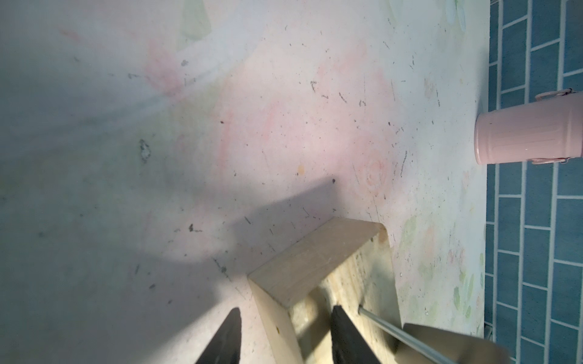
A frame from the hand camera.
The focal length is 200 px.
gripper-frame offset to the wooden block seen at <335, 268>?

23 millimetres right, 17 millimetres up and 8 millimetres forward.

